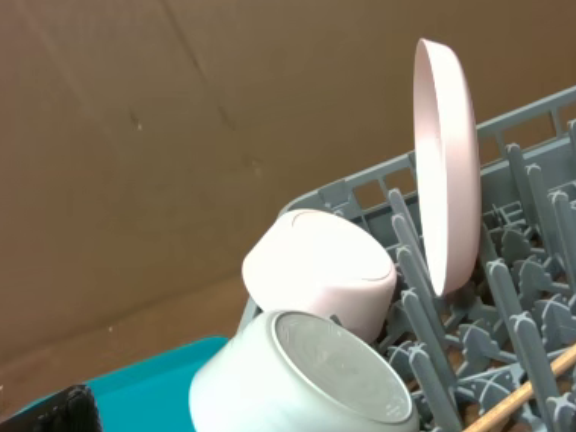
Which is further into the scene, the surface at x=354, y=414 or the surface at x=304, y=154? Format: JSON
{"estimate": "surface at x=304, y=154"}
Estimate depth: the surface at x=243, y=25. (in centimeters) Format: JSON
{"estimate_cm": 55.6}
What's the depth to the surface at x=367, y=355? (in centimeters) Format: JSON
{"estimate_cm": 26.9}
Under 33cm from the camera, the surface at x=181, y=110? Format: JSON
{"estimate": false}
